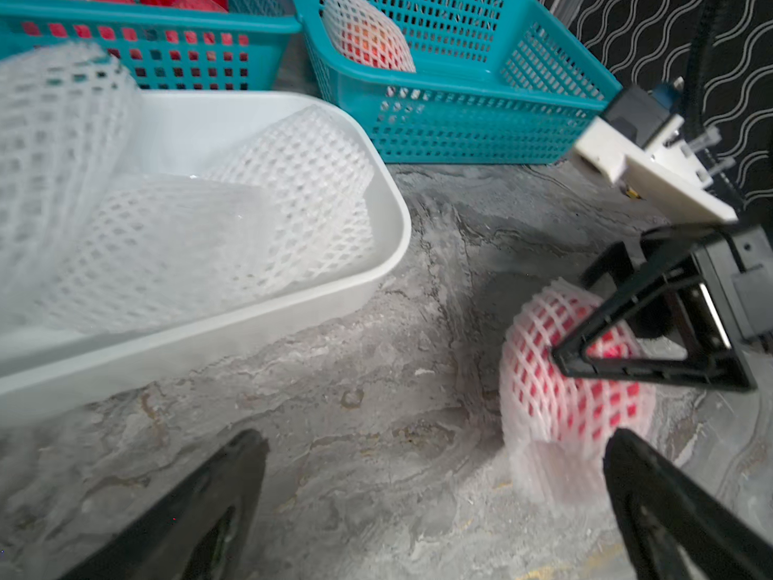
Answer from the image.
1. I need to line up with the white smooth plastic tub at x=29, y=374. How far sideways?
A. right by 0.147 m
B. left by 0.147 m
B
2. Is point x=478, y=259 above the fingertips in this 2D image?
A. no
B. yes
B
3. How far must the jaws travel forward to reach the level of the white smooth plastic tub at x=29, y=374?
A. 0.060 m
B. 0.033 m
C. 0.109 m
B
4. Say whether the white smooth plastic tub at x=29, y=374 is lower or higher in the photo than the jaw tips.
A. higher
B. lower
A
